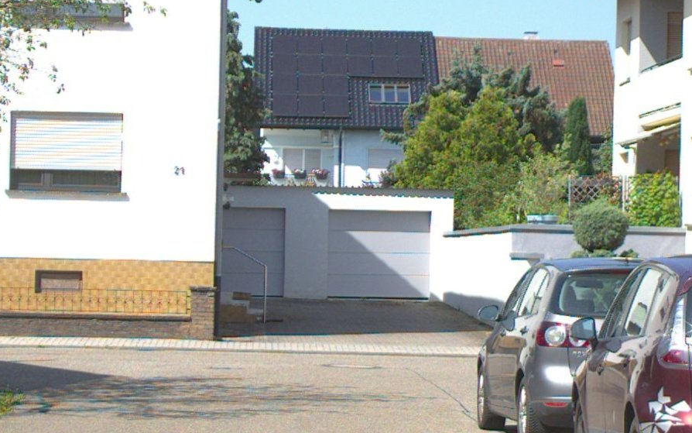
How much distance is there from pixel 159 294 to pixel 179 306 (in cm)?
40

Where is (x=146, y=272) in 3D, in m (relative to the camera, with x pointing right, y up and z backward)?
(-3.32, -0.92, -44.14)

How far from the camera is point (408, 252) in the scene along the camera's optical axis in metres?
63.7

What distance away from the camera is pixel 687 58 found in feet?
176

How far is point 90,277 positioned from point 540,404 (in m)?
23.3

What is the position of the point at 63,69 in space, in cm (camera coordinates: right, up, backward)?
(-470, 242, -4409)

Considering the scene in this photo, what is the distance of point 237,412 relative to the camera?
24951mm

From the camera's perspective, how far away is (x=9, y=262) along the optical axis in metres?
44.1

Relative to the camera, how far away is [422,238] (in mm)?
63702

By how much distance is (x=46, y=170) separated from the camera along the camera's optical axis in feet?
146

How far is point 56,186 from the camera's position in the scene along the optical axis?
44164mm

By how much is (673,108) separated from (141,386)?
25.6 m

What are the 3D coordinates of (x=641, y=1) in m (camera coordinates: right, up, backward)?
(6.29, 4.54, -56.71)

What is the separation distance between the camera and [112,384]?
28950 mm

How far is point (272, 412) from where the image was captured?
25.0m

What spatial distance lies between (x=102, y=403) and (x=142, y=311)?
52.4ft
